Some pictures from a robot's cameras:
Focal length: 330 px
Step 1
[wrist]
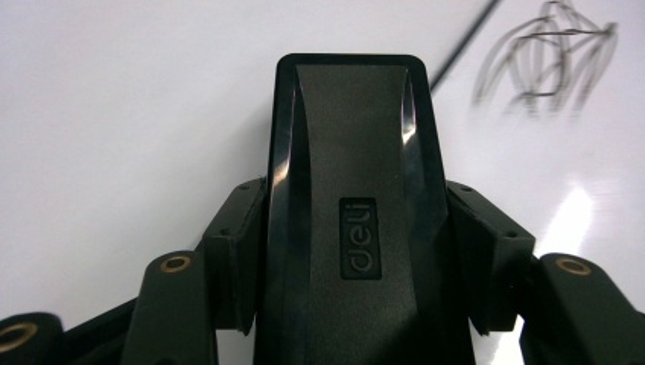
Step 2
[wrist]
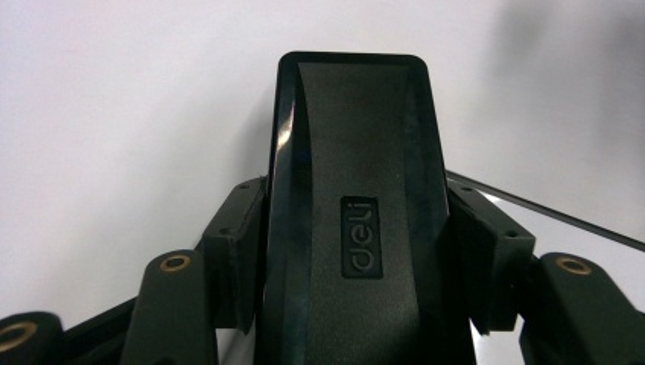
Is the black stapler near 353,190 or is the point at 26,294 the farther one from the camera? The point at 26,294.
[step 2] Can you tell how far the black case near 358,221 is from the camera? 78 mm.
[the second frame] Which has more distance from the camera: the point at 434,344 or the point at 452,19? The point at 452,19.
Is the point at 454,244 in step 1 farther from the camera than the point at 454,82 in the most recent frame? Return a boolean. False
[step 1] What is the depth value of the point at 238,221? 72 mm.
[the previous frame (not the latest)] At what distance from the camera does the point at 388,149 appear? 87 mm.
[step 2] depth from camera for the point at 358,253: 74 mm.
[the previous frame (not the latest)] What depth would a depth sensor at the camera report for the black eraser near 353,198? 80 mm.
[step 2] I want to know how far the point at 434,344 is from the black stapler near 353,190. 38 mm.
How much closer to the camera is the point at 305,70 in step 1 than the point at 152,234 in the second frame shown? 24 mm.
